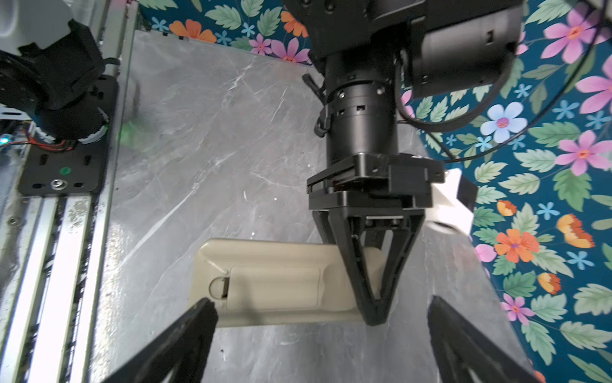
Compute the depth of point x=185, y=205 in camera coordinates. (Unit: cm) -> 32.3
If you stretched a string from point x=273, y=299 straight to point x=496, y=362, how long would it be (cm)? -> 10.6
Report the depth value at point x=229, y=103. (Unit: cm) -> 44.0
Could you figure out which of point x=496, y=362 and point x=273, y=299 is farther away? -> point x=273, y=299
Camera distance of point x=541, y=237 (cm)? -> 46.0
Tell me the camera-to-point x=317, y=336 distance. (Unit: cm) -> 31.6
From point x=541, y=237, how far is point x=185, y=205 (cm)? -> 69.6
